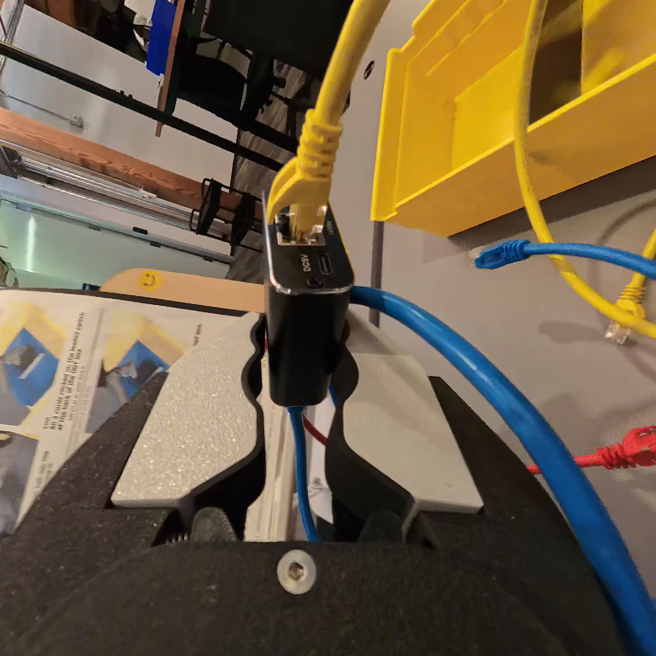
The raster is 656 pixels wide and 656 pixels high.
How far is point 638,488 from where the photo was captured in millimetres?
228

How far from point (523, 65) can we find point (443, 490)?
282mm

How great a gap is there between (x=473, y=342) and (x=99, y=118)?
227.93 inches

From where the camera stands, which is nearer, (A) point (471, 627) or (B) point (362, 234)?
(A) point (471, 627)

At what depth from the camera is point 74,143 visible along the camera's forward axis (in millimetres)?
2331

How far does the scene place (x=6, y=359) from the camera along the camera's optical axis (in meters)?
0.317

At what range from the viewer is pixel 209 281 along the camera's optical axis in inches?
14.68

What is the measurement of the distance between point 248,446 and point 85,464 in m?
0.033

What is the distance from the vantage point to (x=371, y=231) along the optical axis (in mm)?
540

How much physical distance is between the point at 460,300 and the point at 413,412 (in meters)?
0.316

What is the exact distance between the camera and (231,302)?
1.219ft

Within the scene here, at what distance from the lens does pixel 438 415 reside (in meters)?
0.083

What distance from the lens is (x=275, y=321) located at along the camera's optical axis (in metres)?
0.091

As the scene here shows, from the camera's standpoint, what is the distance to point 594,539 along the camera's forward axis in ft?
0.191

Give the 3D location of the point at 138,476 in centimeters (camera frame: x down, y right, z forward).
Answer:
(2.9, -3.8, 6.2)

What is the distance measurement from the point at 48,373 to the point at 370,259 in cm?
43.4

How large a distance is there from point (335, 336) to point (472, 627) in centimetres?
6.7

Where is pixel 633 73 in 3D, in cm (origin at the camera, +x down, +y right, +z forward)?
(-13.1, 15.6, 19.0)

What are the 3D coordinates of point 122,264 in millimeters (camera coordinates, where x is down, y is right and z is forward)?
(-788, -2577, 3985)
